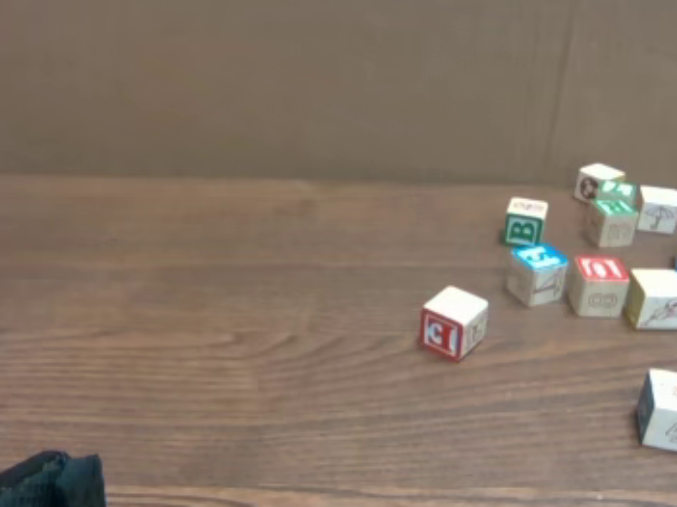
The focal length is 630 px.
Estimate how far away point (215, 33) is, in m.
0.552
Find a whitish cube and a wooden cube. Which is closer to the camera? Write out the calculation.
Whitish cube: at (539, 263), depth: about 43.5 cm
Wooden cube: at (676, 411), depth: about 31.2 cm
Depths: 31.2 < 43.5
Closer to the camera: wooden cube
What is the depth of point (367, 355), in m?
0.386
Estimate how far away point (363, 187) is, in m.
0.609
